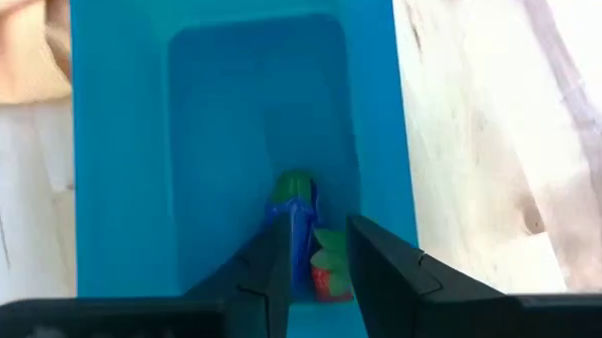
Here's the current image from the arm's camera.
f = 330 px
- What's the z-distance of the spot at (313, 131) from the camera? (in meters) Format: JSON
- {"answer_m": 0.184}
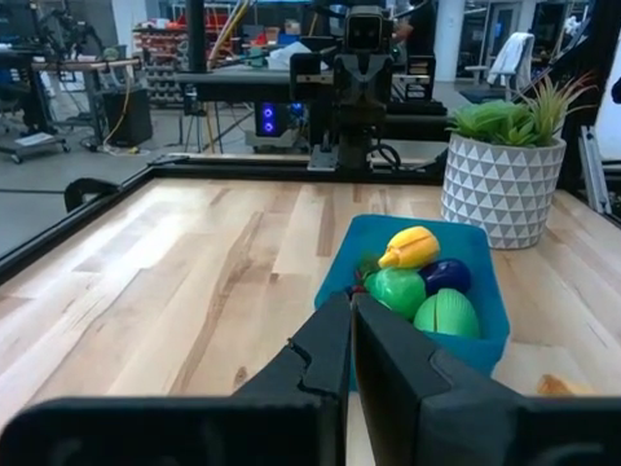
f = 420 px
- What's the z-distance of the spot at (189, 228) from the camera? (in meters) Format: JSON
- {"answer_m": 0.556}
